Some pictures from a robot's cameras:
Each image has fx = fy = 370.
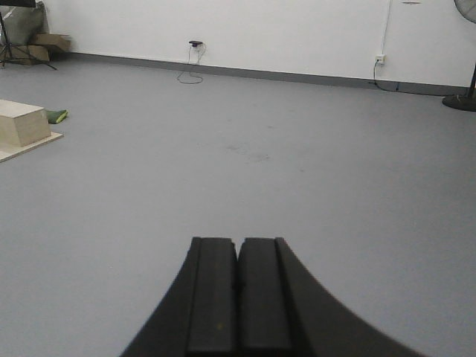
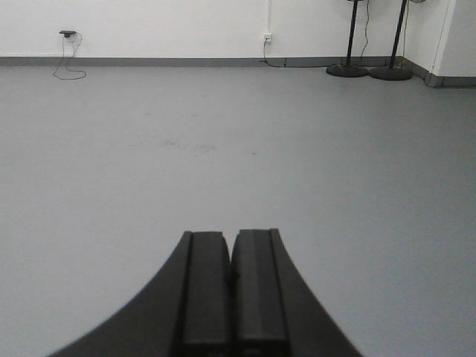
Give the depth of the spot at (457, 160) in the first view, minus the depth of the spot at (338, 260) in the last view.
0.88 m

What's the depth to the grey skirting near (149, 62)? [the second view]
approximately 3.93 m

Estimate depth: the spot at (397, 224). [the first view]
approximately 1.66 m

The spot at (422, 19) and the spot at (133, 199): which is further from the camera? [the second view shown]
the spot at (422, 19)

